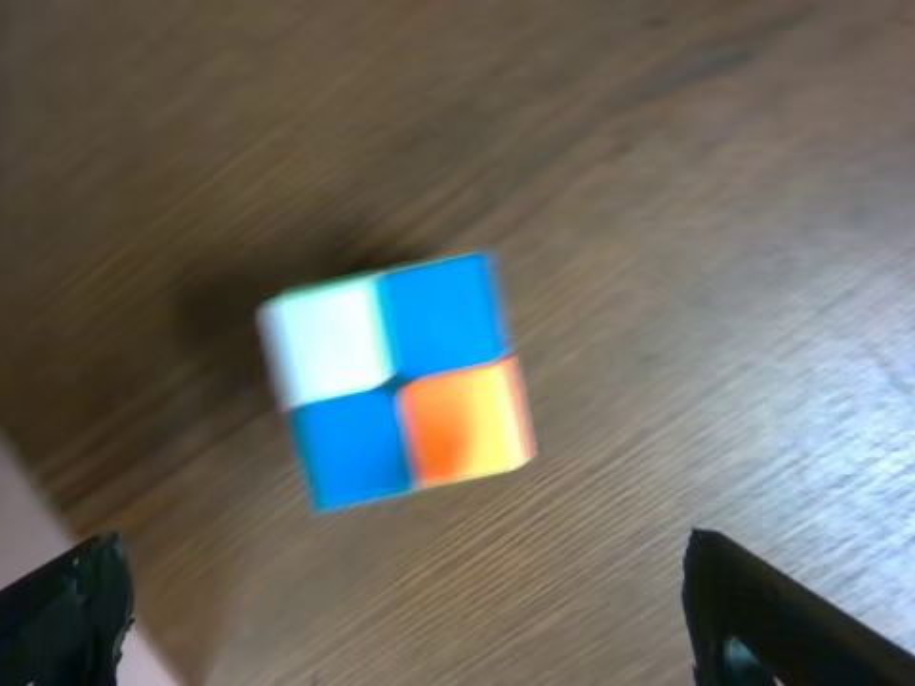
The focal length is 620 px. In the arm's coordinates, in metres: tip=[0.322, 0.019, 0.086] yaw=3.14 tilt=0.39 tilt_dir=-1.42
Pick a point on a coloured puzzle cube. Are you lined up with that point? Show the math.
Coloured puzzle cube: at (393, 368)
Going straight down, the gripper lands at: (403, 485)
Offset right in the image ≈ -0.003 m
Offset up in the image ≈ 0.026 m
Image right, in the arm's axes = (cos(yaw), sin(yaw)) = (cos(3.14), sin(3.14)) = (-1.000, 0.002)
Image up, in the arm's axes = (-sin(yaw), cos(yaw)) = (-0.002, -1.000)
Move = offset right × image right + offset up × image up = -0.003 × (-1.000, 0.002) + 0.026 × (-0.002, -1.000) = (0.003, -0.026) m
New position = tip + move = (0.322, 0.019) + (0.003, -0.026) = (0.325, -0.007) m
Length of the move = √(0.003² + (-0.026)²) = 0.026 m
Lined up (within 0.02 m)? 0.026 ≥ 0.02, so no
